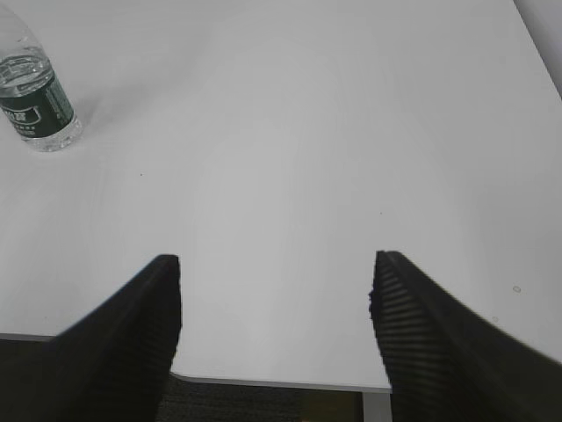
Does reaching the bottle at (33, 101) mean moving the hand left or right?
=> left
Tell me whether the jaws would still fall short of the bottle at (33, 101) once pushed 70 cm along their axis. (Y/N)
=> N
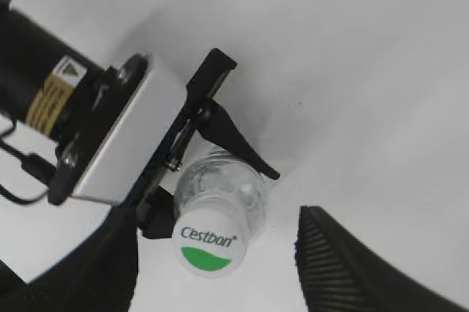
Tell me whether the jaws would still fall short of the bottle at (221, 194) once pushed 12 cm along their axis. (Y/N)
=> N
